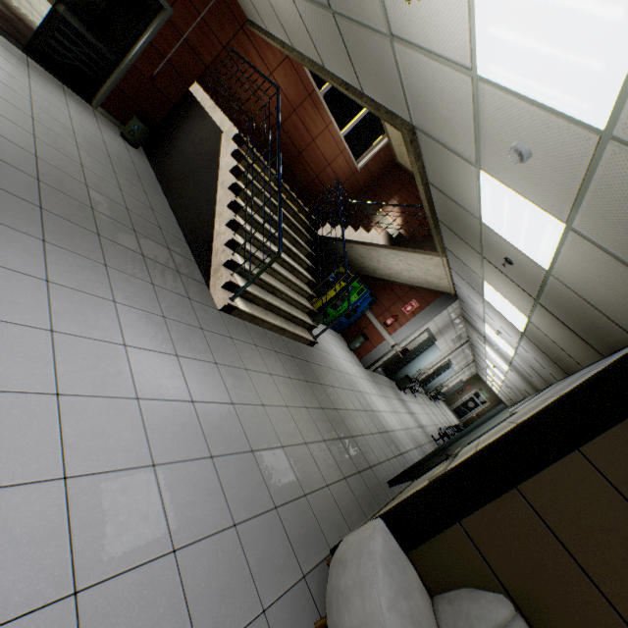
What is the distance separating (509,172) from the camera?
8.98 ft

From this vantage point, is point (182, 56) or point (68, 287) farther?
point (182, 56)

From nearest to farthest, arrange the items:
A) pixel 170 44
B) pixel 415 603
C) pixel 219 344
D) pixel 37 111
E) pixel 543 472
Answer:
1. pixel 415 603
2. pixel 543 472
3. pixel 219 344
4. pixel 37 111
5. pixel 170 44

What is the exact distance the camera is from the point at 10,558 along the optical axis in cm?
126

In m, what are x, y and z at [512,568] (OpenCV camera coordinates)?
(1.39, 1.78, 2.19)

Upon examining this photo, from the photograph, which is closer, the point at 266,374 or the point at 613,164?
the point at 613,164

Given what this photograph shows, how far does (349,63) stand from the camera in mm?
3803

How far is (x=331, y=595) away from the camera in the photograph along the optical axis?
84.2 inches

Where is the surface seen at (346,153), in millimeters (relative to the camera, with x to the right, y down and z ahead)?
(1001, -4886, 9562)

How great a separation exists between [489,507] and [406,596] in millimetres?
859

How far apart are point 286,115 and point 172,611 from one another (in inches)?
354

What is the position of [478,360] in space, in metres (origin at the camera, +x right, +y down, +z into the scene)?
(8.51, 2.41, 16.25)

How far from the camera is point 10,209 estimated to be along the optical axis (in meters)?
2.54

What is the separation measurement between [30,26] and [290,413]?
9194mm

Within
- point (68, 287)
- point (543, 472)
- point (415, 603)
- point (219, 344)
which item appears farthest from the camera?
point (219, 344)

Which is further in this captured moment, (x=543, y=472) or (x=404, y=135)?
(x=404, y=135)

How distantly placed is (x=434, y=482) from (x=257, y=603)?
151 cm

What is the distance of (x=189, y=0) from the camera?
5551 mm

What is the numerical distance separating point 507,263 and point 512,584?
3.38 meters

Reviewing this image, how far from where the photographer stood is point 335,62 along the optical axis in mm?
4145

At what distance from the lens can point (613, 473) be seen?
6.86ft

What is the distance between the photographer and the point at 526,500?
226 centimetres

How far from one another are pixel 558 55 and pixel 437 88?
4.09 ft
